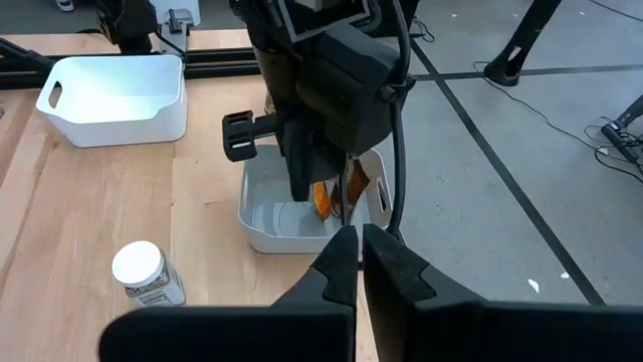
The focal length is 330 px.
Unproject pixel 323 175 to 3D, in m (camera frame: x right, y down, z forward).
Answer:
(0.000, -0.006, 0.306)

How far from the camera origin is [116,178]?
0.498 meters

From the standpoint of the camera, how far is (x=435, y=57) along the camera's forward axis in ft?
7.699

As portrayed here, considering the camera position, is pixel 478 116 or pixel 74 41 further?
pixel 478 116

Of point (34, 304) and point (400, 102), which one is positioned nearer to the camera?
point (400, 102)

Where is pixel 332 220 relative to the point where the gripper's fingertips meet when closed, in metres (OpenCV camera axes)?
(0.004, 0.039, 0.378)

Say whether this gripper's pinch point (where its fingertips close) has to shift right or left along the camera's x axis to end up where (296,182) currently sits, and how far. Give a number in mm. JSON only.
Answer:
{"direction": "left", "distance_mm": 35}

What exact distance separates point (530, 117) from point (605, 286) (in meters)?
1.089

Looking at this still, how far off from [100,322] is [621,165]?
247.3 centimetres

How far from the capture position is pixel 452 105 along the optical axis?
2.036m

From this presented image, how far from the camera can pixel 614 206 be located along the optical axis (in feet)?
5.434

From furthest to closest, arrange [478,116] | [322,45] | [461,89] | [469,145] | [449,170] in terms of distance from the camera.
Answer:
[461,89] → [478,116] → [469,145] → [449,170] → [322,45]

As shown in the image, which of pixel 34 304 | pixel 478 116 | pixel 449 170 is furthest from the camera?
pixel 478 116

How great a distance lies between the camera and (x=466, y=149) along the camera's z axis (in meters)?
1.809

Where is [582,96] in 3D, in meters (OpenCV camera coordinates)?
(1.810, -0.600, 2.246)

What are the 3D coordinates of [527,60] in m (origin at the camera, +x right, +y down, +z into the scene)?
(1.567, -0.926, 2.462)

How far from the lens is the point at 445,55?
7.811 ft

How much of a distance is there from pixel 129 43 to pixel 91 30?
22.8 centimetres

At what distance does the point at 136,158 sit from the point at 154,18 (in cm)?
24.3

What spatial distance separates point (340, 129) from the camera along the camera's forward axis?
0.776ft

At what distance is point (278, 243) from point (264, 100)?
0.329 metres

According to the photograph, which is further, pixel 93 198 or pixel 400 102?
pixel 93 198

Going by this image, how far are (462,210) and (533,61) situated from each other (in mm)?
1682

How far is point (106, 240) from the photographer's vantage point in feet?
1.433

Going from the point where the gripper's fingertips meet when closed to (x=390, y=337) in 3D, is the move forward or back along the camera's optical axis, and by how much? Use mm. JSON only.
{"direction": "back", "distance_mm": 40}

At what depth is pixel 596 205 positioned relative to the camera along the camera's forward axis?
165.0 centimetres

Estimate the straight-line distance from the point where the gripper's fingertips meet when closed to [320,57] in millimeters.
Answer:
158
